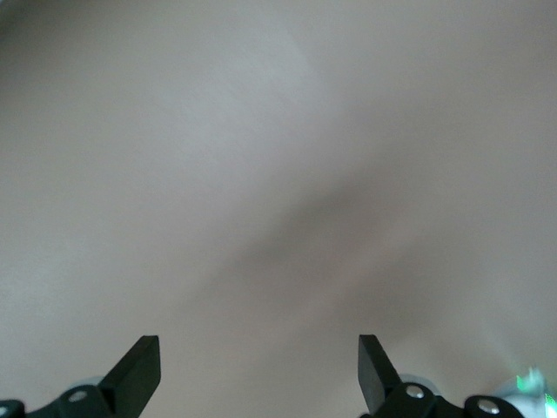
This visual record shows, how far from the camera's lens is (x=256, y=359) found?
1.799 ft

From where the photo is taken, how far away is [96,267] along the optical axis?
50.3cm

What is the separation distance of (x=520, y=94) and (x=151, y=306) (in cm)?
62.3

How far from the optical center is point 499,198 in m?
0.502

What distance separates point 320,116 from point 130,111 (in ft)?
0.849

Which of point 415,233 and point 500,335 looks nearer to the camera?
point 415,233

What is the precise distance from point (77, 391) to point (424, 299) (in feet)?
1.727

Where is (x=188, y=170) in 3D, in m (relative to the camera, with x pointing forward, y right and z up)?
(0.476, -0.131, 0.060)

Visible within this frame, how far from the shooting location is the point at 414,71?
17.99 inches

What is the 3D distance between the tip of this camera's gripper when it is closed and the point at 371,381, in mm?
58

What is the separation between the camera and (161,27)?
0.433m

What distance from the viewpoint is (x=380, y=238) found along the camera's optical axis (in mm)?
509

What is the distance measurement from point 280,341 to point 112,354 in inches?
10.64

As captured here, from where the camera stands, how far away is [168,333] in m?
0.532

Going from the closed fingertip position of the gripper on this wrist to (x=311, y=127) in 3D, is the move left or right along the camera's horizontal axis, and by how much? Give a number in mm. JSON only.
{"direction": "right", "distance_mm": 52}

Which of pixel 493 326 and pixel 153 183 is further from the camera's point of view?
pixel 493 326

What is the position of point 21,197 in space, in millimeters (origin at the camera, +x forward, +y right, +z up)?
(475, -369, 22)

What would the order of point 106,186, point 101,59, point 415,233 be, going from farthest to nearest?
point 415,233
point 106,186
point 101,59

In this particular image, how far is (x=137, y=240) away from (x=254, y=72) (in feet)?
0.961

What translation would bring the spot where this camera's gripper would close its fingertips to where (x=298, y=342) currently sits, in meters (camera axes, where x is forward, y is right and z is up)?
(0.380, 0.039, -0.148)

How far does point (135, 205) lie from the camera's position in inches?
19.06

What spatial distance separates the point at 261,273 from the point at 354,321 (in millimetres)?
171

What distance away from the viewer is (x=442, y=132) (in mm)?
477

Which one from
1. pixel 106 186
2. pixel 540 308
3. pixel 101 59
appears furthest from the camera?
pixel 540 308

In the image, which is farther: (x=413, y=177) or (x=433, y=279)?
(x=433, y=279)

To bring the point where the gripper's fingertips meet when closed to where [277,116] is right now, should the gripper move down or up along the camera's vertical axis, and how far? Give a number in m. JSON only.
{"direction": "up", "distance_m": 0.195}

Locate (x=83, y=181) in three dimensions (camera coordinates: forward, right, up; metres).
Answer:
(0.474, -0.279, 0.044)
